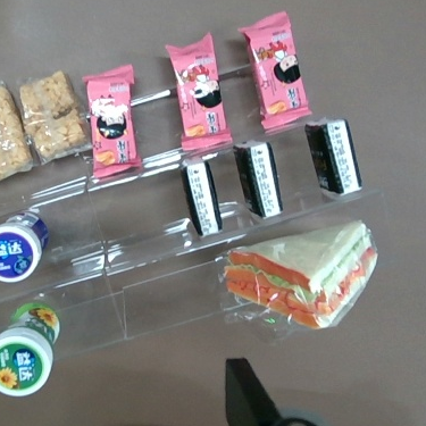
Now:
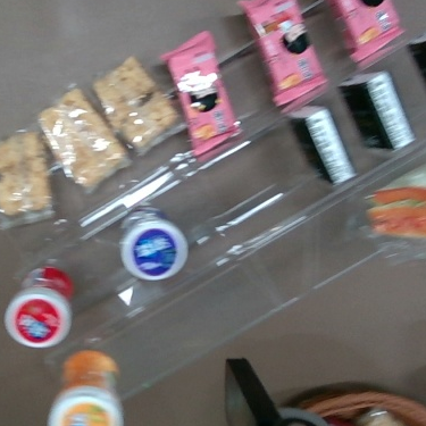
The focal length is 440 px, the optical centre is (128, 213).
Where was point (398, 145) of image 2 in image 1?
[267, 214]
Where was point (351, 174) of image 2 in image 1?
[217, 229]
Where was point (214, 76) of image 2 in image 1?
[123, 108]
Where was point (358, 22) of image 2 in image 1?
[269, 93]
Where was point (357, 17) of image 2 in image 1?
[269, 88]
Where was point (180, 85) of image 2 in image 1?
[92, 108]
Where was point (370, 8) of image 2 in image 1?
[283, 84]
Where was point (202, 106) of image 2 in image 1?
[108, 133]
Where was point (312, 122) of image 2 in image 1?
[192, 171]
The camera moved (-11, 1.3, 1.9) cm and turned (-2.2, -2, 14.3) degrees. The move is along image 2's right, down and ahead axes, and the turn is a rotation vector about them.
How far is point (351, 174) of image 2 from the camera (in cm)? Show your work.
Match in image 1: (217, 229)
Lens distortion: small
Without the rotation = (217, 229) rotated by (2.2, 2, -14.3) degrees = (232, 188)
Disparity in x = 232 - 351 = -119 px
Pixels from centre = 232 - 128 = 104 px
Depth = (focal length · move right - pixels from centre · move ahead) / disparity = (440 · (-11) - 104 · 1.9) / (-119) = (-4840 - 197.6) / (-119) = -5037.6 / (-119) = 42.3 cm
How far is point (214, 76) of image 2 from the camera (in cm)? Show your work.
Match in image 1: (123, 108)
Lens distortion: small
Without the rotation = (123, 108) rotated by (2.2, 2, -14.3) degrees = (110, 93)
Disparity in x = 110 - 214 = -104 px
Pixels from centre = 110 - 128 = -18 px
Depth = (focal length · move right - pixels from centre · move ahead) / disparity = (440 · (-11) - (-18) · 1.9) / (-104) = (-4840 - (-34.2)) / (-104) = -4805.8 / (-104) = 46.2 cm
